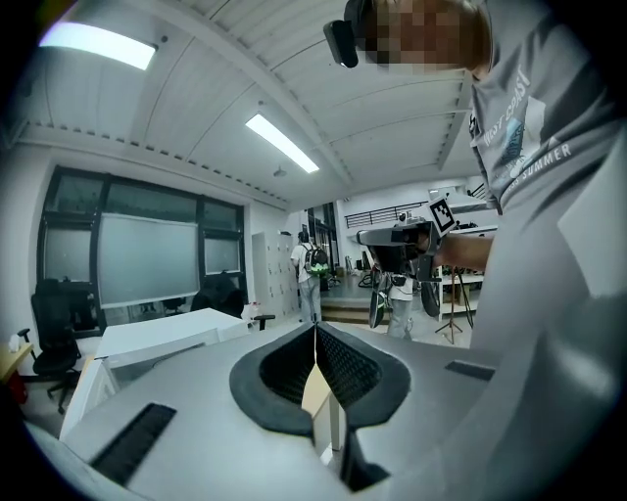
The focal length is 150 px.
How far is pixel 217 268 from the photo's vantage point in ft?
7.504

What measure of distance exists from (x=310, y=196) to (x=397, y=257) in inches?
125.74

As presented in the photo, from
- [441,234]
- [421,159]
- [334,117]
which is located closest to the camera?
[441,234]

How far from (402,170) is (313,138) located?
6.381 feet

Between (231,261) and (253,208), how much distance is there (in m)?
1.099

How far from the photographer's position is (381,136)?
1.776 meters

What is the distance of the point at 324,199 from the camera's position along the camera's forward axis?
10.223ft

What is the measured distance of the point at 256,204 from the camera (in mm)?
2810

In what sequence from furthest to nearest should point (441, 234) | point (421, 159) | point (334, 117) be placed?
point (421, 159) > point (334, 117) > point (441, 234)

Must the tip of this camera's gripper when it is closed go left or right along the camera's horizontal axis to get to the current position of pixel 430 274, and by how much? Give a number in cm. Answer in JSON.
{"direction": "right", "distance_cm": 21.3}

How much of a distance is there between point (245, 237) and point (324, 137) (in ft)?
7.184

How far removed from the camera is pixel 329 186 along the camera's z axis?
3032 mm

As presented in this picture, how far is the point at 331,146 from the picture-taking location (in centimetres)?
197.6

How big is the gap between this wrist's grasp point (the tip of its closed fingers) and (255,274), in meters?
2.728

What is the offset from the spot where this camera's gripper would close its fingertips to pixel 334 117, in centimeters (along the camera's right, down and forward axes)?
(23.9, -169.0, 134.2)

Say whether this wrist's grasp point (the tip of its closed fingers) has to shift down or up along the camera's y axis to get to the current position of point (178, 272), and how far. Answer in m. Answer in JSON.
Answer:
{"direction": "down", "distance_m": 0.278}

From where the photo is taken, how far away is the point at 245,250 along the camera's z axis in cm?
269.7

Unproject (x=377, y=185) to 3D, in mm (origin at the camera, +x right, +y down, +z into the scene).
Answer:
(1267, -1315, 2703)

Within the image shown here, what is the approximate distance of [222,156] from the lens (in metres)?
1.701

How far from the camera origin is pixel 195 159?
1.592 metres

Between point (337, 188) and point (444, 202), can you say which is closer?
point (444, 202)

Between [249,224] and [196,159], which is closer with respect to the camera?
[196,159]

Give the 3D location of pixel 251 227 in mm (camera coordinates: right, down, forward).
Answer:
(-1179, -436, 2628)

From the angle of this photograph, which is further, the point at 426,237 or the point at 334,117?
the point at 334,117

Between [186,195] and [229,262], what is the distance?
55.69 inches

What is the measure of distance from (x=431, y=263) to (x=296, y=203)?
11.066ft

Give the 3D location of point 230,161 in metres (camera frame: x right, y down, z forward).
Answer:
(-1.255, -1.338, 1.859)
